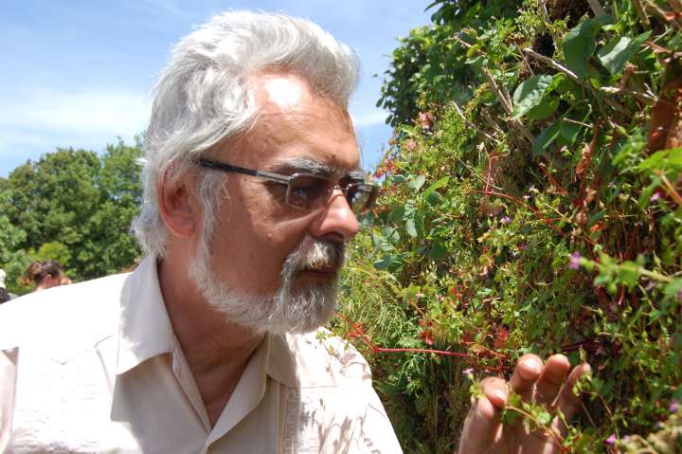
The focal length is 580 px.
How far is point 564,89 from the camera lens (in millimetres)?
1439

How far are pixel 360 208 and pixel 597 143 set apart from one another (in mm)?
972

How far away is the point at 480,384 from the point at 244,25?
1.45 meters

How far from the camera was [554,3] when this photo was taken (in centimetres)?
181

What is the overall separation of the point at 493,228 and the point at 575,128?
464 millimetres

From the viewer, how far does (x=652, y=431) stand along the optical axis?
3.55 feet

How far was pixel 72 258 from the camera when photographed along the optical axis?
126 feet

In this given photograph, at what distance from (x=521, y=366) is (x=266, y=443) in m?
0.98

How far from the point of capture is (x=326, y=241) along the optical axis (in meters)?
1.87

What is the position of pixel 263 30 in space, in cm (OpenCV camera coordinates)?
(-27, -68, 202)

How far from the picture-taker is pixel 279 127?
72.5 inches

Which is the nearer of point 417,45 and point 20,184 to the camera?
point 417,45

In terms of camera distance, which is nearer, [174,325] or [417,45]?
[174,325]

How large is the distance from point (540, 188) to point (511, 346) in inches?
22.0

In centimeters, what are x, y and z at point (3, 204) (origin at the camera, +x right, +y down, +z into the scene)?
(-2163, -146, 3741)

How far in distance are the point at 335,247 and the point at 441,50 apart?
2421mm

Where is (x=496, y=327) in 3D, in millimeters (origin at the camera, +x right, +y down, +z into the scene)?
(472, 304, 1771)

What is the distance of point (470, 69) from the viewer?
3498mm

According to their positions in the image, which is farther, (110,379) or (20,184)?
(20,184)

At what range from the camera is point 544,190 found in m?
1.74

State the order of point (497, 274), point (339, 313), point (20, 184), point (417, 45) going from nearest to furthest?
point (497, 274)
point (339, 313)
point (417, 45)
point (20, 184)

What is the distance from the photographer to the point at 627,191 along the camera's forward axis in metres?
1.19

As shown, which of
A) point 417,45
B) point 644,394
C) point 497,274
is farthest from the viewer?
point 417,45
